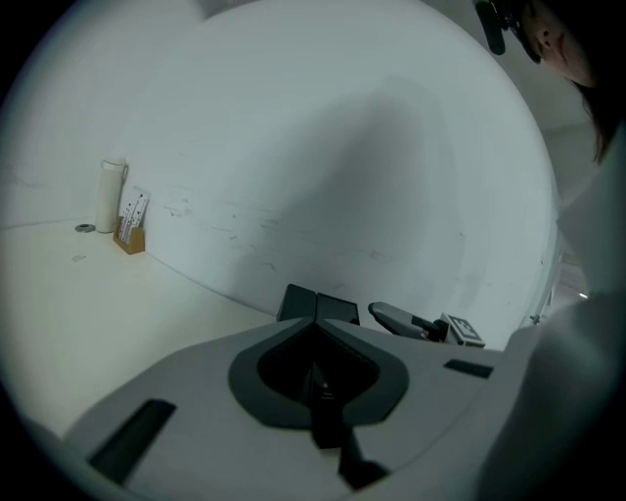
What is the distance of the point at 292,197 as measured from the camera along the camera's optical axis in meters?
0.24

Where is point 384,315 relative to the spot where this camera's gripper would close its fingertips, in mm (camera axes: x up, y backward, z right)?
(-37, -70, 89)

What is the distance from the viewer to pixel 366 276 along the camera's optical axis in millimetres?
277

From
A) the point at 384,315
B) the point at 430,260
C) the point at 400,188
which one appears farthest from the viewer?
the point at 430,260

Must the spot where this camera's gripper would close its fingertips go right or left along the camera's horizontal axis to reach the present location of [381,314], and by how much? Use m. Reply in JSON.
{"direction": "right", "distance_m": 0.086}

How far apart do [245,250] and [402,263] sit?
1.017 ft

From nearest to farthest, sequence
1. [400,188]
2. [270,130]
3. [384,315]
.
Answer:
[384,315]
[270,130]
[400,188]

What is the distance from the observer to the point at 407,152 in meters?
0.23

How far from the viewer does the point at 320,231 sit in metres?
0.26

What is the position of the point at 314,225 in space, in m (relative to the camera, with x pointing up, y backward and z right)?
(0.041, -0.253, 0.002)

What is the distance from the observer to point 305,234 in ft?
0.84

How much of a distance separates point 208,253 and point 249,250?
0.09m

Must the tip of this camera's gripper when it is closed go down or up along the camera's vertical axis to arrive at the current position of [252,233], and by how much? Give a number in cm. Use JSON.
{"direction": "up", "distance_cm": 8.1}

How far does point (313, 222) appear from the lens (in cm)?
25.2

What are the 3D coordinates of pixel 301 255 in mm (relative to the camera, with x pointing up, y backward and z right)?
(-12, -262, -21)

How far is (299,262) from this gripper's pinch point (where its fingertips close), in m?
0.16

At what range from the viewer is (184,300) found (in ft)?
0.72

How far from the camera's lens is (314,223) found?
0.25 m

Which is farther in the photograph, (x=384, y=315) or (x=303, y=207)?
(x=303, y=207)

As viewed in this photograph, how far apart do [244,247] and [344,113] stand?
31.2 centimetres

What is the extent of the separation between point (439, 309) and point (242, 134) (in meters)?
0.60

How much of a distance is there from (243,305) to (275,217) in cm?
18.2

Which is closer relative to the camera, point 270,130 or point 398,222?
point 270,130

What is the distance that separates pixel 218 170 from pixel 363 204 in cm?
27.0

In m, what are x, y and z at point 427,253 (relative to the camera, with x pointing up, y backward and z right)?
(-0.011, -0.277, 0.252)

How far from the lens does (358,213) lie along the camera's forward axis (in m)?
0.25
